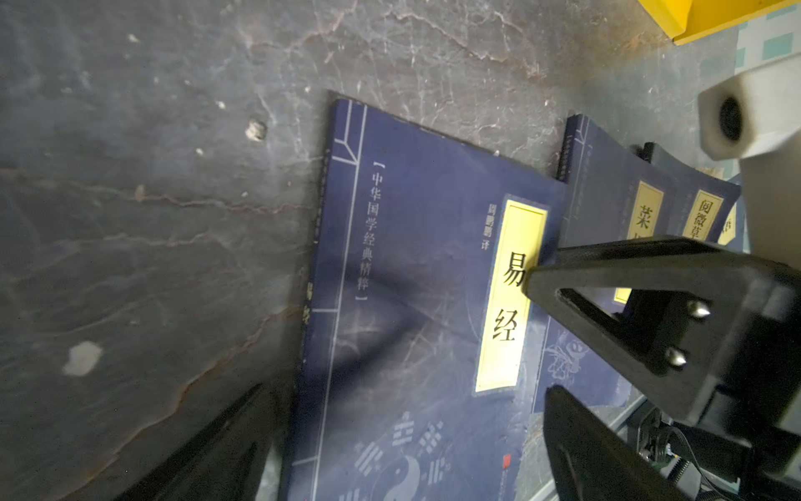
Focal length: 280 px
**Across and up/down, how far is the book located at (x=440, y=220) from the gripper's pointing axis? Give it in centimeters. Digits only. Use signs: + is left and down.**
(-1.6, -4.3)

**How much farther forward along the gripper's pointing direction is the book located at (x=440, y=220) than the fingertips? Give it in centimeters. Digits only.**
4.8

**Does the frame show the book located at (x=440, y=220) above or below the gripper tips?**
above

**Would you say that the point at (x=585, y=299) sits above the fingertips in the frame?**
yes

